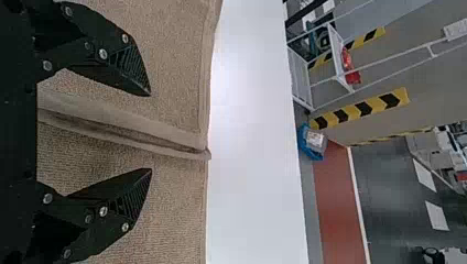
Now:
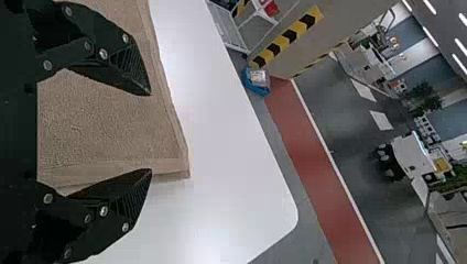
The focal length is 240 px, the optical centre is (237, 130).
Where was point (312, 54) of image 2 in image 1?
[381, 132]
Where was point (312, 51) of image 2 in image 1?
[382, 129]
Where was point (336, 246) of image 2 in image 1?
out of view
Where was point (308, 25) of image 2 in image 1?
[389, 106]
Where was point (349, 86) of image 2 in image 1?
[409, 166]
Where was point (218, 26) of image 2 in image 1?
[290, 77]
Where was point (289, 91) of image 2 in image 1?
[342, 160]
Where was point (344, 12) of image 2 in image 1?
[435, 104]
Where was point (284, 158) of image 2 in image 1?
[314, 238]
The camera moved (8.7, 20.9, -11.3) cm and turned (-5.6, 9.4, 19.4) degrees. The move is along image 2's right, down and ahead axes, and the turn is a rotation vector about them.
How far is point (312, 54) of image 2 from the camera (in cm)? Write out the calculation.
Match in image 1: (381, 132)
Lens distortion: small
Without the rotation = (381, 132) rotated by (5.6, -9.4, -19.4) degrees = (323, 71)
Disparity in y = 71 - 54 = 17 px
Pixels from centre = 71 - 130 = -59 px
Depth = (focal length * move down - pixels from centre * move ahead) / disparity = (240 * 20.9 - (-59) * (-11.3)) / 17 = (5016 - 666.7) / 17 = 4349.3 / 17 = 255.8 cm
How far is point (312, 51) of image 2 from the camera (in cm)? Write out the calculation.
Match in image 1: (382, 129)
Lens distortion: small
Without the rotation = (382, 129) rotated by (5.6, -9.4, -19.4) degrees = (323, 68)
Disparity in y = 68 - 51 = 17 px
Pixels from centre = 68 - 130 = -62 px
Depth = (focal length * move down - pixels from centre * move ahead) / disparity = (240 * 20.9 - (-62) * (-11.3)) / 17 = (5016 - 700.6) / 17 = 4315.4 / 17 = 253.8 cm
